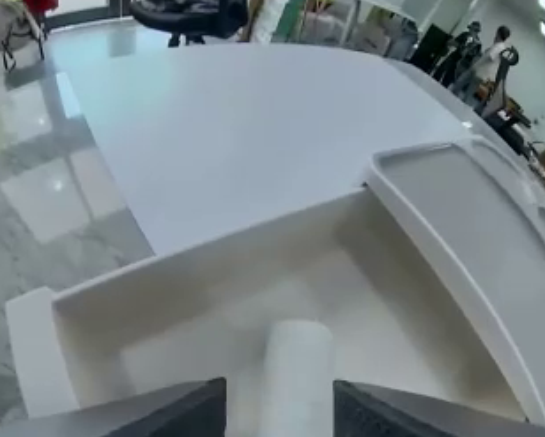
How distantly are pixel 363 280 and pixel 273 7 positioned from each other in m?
2.380

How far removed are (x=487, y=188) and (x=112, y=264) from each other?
305 mm

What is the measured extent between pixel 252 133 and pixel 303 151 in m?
0.059

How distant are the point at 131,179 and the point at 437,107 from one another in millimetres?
654

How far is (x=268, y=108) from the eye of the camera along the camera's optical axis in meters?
0.325

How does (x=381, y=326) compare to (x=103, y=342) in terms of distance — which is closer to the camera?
(x=103, y=342)

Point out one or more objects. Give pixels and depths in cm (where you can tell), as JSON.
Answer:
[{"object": "desk", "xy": [243, 128], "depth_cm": 29.0}, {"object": "open box", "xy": [36, 347]}, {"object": "small white roll", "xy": [292, 418]}]

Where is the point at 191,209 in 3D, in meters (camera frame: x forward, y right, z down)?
(0.215, -0.066, -0.008)

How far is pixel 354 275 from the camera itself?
0.226 metres

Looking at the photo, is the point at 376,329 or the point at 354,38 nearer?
the point at 376,329

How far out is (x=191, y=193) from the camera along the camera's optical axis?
0.224 meters

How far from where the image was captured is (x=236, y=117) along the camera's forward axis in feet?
0.980

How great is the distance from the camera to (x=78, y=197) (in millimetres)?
195

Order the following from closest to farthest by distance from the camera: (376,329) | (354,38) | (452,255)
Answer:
1. (452,255)
2. (376,329)
3. (354,38)

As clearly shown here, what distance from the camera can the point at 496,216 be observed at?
0.173 meters

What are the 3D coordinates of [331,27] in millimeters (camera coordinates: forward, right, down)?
(2230, 533, -1789)

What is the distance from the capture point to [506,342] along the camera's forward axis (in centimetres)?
10.7

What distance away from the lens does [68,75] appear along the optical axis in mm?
278
